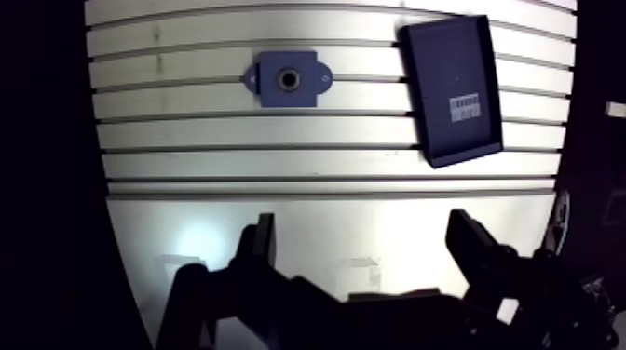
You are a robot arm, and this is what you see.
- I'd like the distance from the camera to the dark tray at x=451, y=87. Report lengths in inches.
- Roughly 19 in from the viewpoint.
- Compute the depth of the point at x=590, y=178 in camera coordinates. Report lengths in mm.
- Depth: 1581 mm.
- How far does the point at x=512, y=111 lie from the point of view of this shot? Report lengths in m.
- About 0.49 m.
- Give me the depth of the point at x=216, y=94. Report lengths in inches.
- I'd say 19 in.
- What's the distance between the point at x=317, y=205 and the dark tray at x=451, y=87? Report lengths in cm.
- Approximately 27 cm.
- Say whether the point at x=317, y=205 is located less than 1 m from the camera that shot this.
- Yes
